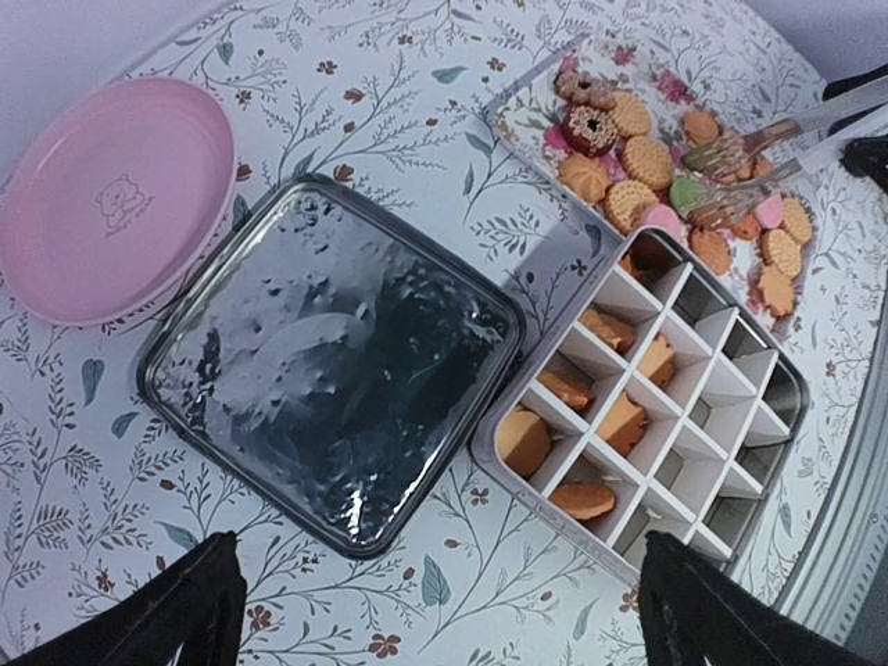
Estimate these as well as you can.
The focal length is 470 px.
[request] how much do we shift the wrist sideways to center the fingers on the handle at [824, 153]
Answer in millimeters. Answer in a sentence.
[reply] The left-right offset of the handle at [824, 153] with respect to the end effector is 259mm to the right.
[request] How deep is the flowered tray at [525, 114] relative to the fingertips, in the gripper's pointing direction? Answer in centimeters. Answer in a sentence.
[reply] Looking down the gripper's axis, the fingertips are behind the flowered tray at [525, 114] by 32.2cm.
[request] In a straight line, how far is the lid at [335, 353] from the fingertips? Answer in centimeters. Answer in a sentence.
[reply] Distance from the claw tips to the lid at [335, 353] is estimated at 19.6cm.
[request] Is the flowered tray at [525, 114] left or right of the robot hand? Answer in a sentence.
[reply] Relative to the gripper, the flowered tray at [525, 114] is on the right.
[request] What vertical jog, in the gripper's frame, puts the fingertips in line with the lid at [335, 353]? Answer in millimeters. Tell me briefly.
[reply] Move the gripper 46mm down.
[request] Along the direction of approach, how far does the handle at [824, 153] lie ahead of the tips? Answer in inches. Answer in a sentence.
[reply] In the gripper's forward direction, the gap from the tips to the handle at [824, 153] measures 7.8in.
